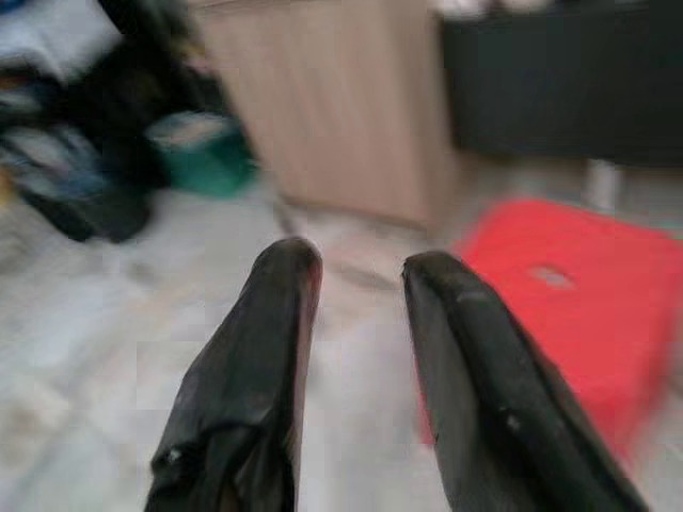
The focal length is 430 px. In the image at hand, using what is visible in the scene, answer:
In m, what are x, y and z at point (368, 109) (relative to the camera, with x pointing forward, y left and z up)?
(1.027, -0.076, 0.343)

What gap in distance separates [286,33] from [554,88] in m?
0.613

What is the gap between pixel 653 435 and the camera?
0.818 m

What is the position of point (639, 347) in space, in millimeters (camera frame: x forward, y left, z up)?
(476, -341, -107)

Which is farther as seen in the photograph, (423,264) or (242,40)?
(242,40)

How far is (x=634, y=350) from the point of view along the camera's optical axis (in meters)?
0.476

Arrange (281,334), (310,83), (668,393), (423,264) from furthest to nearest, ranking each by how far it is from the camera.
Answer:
(310,83) → (668,393) → (423,264) → (281,334)

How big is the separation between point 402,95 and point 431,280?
0.950 m

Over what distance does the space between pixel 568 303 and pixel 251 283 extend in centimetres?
55.0

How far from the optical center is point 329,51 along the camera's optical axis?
37.95 inches

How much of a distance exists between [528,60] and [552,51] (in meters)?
0.047

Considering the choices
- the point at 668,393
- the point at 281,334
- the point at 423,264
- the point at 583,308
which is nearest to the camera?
the point at 281,334

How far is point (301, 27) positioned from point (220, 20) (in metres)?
0.247

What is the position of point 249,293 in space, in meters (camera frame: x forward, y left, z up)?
(0.073, 0.015, -0.007)

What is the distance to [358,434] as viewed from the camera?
0.941 meters

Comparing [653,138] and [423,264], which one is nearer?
[423,264]

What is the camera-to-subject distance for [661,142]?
90.4 centimetres

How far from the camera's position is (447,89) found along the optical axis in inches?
41.78

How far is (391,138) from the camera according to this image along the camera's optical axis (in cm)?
105.9

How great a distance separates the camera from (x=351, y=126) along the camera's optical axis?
1.100m

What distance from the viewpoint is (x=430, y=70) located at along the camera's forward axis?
1.012 metres

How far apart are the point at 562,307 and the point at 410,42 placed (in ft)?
2.199

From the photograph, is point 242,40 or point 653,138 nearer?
point 653,138
